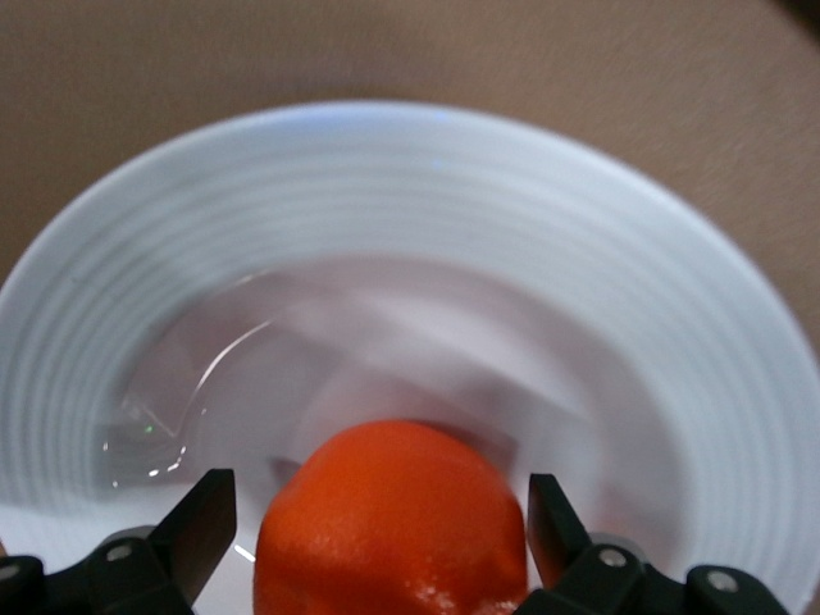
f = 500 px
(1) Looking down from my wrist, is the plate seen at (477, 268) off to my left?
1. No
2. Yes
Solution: 1
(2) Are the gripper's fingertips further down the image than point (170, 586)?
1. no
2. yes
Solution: 1
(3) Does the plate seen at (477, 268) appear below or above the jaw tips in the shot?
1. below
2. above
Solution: 2
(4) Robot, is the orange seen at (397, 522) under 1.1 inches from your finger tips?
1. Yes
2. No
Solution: 2
